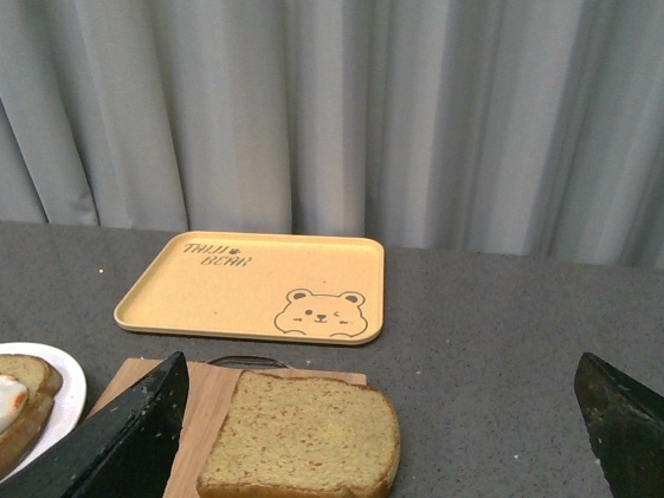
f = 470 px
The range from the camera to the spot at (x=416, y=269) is 0.658 m.
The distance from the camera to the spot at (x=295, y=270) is 0.644 m.
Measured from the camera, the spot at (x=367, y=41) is 0.603 m away.
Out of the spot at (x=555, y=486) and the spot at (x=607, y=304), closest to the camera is the spot at (x=555, y=486).
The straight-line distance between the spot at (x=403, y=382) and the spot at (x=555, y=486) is 0.156 m.
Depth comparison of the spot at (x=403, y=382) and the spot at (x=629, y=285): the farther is the spot at (x=629, y=285).
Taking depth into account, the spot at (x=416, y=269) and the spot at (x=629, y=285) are 0.282 m apart.
